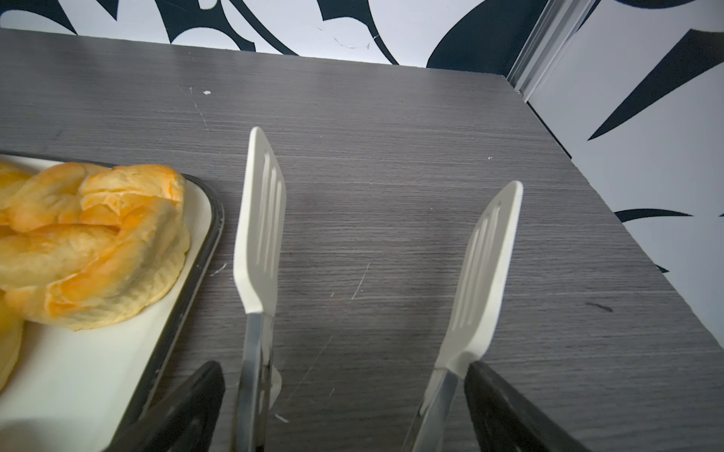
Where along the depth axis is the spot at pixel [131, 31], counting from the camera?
Roughly 0.359 m from the viewpoint.
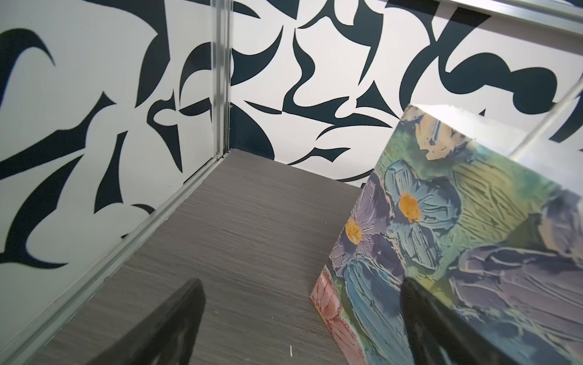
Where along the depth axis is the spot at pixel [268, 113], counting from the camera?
Roughly 0.544 m from the viewpoint.
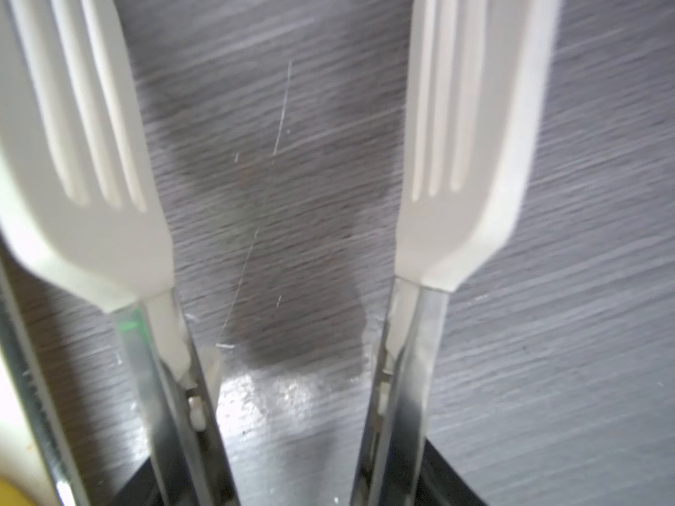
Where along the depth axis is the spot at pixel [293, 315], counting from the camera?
Roughly 0.105 m from the viewpoint.
